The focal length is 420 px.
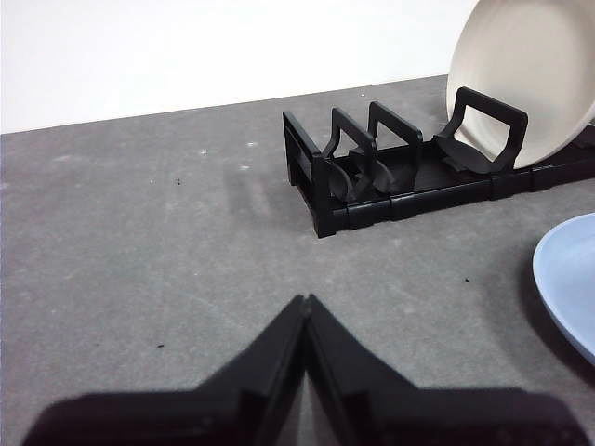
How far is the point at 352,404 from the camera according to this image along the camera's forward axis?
0.209ft

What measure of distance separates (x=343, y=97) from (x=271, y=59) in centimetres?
13.7

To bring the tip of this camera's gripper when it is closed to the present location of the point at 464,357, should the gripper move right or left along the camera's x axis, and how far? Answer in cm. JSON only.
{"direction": "right", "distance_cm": 9.6}

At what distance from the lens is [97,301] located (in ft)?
1.056

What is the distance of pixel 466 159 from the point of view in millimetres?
432

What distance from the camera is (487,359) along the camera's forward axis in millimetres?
254

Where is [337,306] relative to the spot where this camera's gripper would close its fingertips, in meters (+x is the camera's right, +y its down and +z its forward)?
(0.023, 0.029, 0.177)

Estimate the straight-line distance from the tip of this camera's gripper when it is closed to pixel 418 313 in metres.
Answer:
0.185

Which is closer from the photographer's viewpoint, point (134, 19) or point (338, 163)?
point (338, 163)

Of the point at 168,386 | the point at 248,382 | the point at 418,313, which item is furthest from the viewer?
the point at 418,313

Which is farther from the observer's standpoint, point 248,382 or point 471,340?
point 471,340

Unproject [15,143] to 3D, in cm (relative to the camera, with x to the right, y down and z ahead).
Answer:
(-43.3, -12.0, 63.5)

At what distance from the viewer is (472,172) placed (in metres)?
0.419

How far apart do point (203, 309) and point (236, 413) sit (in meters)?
0.264

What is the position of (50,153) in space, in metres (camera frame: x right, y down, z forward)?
(-0.352, -0.097, 0.589)

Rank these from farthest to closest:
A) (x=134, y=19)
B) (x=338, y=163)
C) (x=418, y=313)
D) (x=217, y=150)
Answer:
(x=134, y=19) → (x=217, y=150) → (x=338, y=163) → (x=418, y=313)

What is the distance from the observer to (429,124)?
22.86 inches

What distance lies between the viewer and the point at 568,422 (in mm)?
51

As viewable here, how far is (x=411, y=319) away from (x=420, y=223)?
11.9cm

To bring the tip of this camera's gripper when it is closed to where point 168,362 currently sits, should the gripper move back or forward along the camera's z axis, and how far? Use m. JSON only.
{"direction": "forward", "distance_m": 0.145}

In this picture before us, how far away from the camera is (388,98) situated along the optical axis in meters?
0.686

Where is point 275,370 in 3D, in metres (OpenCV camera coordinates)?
(-0.006, 0.029, 0.085)

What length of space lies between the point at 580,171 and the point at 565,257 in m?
0.151

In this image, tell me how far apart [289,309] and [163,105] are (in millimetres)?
676

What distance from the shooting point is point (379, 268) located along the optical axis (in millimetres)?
330

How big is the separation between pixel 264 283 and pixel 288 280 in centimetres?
1.9

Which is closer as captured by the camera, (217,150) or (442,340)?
(442,340)
